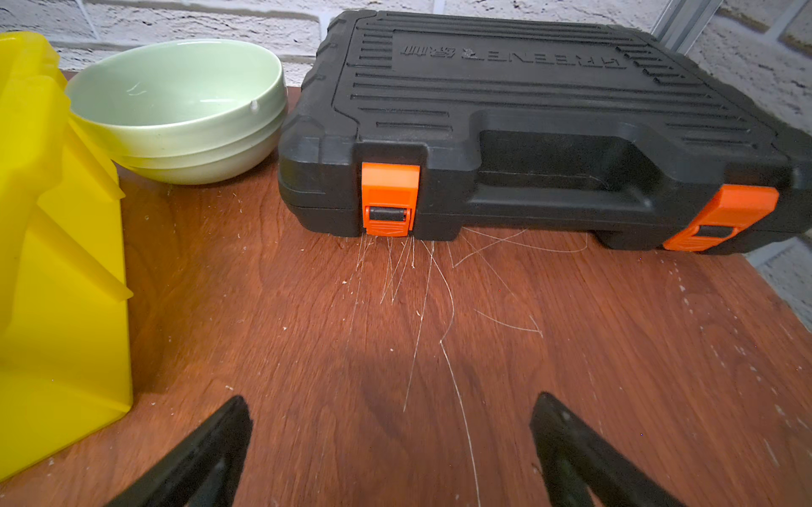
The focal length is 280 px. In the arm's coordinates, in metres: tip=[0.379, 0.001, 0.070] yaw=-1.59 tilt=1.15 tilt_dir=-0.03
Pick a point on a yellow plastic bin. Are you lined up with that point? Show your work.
Yellow plastic bin: pixel (66, 381)
Spot straight below the gripper: (385, 440)
Offset right in the picture: about -0.126 m
Offset up in the picture: about 0.013 m
Picture right, in the arm's axes = (cos(yaw), sin(yaw)) = (cos(-1.59), sin(-1.59)) = (-0.019, -1.000)
Picture up, in the arm's axes = (-sin(yaw), cos(yaw)) = (1.000, -0.019)
Move = offset right * picture right + offset up * picture up = -0.126 * (-0.019, -1.000) + 0.013 * (1.000, -0.019) = (0.015, 0.126) m
Target = tip + move = (0.379, 0.001) + (0.015, 0.126) = (0.394, 0.127) m
Length of the move = sqrt(0.015^2 + 0.126^2) = 0.127 m
Lined up (within 0.02 m)? 0.127 >= 0.02, so no
